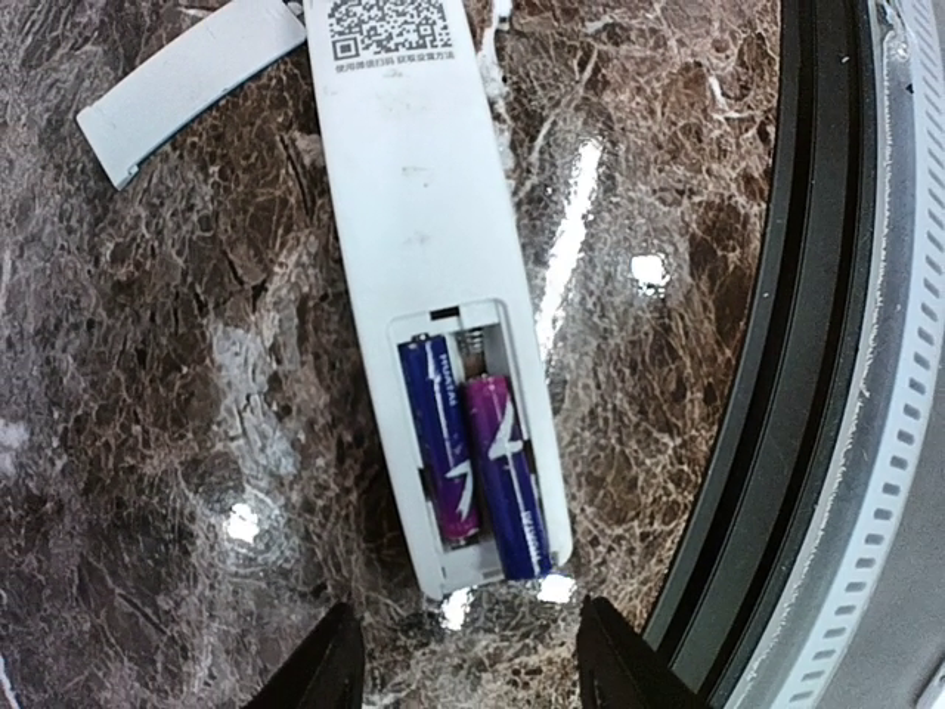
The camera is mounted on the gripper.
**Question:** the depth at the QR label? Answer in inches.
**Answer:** Approximately 3.6 inches.

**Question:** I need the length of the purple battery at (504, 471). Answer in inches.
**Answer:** Approximately 1.7 inches.

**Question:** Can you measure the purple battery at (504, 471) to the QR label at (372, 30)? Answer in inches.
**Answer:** Approximately 3.8 inches.

